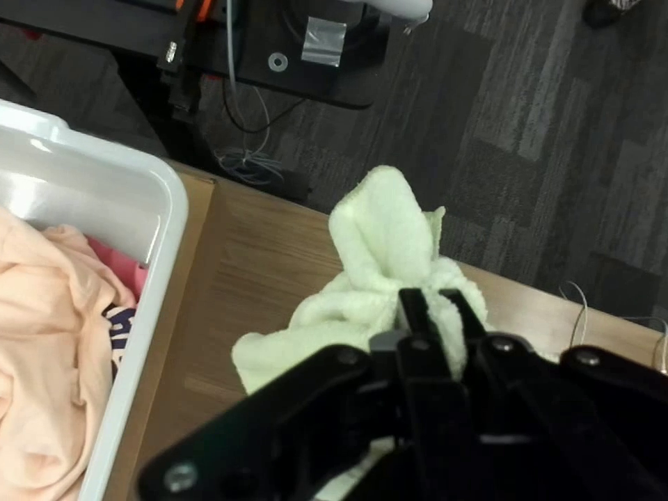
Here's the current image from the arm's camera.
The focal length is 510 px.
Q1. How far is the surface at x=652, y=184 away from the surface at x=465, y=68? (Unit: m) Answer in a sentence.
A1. It comes to 0.73 m.

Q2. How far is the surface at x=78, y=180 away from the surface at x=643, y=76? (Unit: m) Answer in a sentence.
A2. It comes to 1.85 m.

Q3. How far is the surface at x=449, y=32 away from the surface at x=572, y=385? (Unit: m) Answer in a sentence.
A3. It comes to 1.68 m.

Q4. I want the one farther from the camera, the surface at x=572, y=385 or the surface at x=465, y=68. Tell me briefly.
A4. Looks like the surface at x=465, y=68.

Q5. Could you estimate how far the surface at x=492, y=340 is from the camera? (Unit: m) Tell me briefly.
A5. About 0.13 m from the camera.

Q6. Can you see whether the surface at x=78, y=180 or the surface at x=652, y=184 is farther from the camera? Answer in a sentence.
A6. The surface at x=652, y=184, it's more distant.

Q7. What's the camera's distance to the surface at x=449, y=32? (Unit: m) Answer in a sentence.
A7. I'd say 1.59 m.

